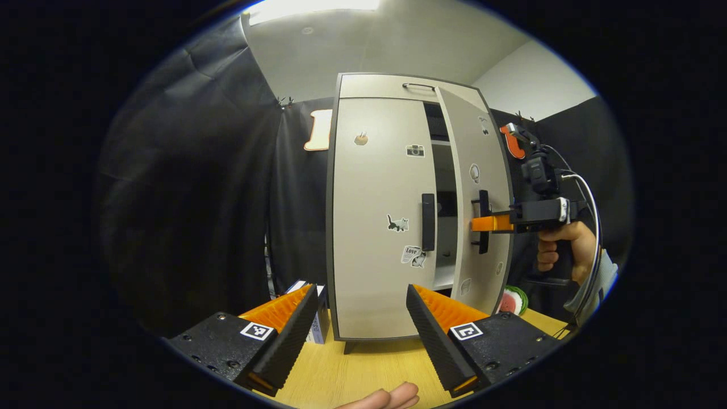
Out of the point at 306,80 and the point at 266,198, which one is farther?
the point at 306,80

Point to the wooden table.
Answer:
(375, 363)

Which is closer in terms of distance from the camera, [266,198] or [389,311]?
[389,311]

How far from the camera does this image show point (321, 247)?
902 millimetres

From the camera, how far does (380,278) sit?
0.41m

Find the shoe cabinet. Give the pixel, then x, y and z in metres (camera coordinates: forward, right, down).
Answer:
(397, 210), at (0.417, 0.080, 0.009)

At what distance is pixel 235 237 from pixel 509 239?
0.96 m

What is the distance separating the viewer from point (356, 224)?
41.4cm

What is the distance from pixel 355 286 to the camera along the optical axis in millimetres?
403

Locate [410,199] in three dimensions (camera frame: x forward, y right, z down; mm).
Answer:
(419, 112, -20)

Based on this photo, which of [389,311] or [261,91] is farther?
[261,91]

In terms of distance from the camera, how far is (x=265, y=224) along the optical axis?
84.5 centimetres

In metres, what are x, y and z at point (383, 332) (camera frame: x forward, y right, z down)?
(0.392, 0.058, 0.397)

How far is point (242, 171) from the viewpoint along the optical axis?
644 mm

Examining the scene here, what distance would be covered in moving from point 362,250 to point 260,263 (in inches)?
25.06

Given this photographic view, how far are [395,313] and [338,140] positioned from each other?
1.744 ft

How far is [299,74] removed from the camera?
3.925ft

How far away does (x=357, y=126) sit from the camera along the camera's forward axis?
0.44 meters

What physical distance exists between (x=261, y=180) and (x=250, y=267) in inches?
19.23
